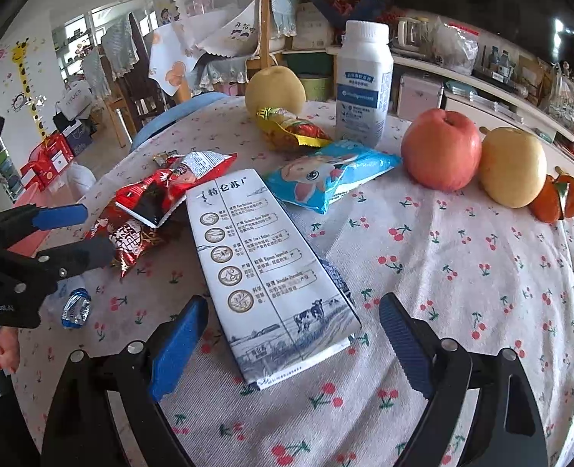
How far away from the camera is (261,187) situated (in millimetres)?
149

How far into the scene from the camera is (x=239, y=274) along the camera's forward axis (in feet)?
0.35

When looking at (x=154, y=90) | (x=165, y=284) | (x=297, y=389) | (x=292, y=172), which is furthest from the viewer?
(x=154, y=90)

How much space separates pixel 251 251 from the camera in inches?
4.54

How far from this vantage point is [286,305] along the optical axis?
9.6cm

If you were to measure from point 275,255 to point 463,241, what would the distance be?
0.458ft

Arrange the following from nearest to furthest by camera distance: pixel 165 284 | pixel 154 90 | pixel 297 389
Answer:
pixel 297 389
pixel 165 284
pixel 154 90

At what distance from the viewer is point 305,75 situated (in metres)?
1.19

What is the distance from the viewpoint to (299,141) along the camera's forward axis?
0.17m

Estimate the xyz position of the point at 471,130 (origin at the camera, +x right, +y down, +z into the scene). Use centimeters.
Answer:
(14.6, -8.3, 13.2)

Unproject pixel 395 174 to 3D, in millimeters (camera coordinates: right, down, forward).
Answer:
(99, -55, 196)

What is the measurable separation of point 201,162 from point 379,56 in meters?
0.18

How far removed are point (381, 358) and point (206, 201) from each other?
13.5 centimetres

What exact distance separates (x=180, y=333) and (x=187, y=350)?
0.01m

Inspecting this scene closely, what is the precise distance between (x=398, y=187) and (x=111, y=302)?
9.82 inches

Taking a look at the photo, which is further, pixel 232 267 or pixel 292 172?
pixel 292 172

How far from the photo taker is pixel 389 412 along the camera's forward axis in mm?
83

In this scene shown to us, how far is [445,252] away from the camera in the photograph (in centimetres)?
13.7

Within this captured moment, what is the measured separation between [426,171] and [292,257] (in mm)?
138

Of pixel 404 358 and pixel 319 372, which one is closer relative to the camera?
pixel 404 358

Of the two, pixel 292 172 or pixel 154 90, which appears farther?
pixel 154 90

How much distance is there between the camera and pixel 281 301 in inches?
3.85

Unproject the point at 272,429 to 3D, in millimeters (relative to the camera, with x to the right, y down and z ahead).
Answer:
(-8, 94, 85)
